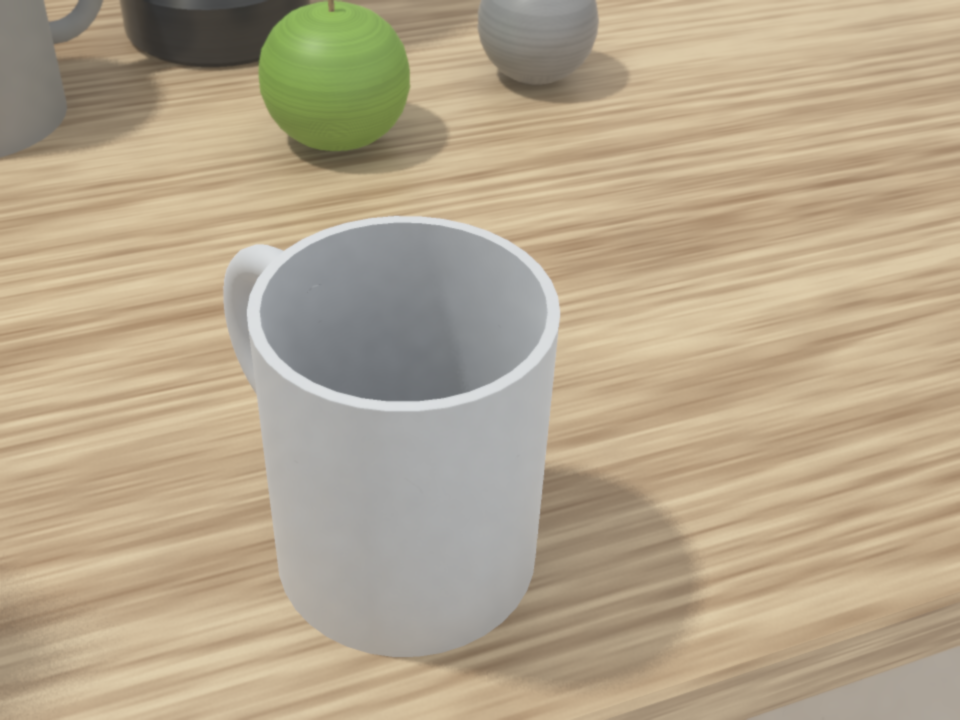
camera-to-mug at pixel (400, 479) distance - 26.8 centimeters.
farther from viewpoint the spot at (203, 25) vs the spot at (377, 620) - The spot at (203, 25).
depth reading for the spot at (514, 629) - 32.2 centimeters.
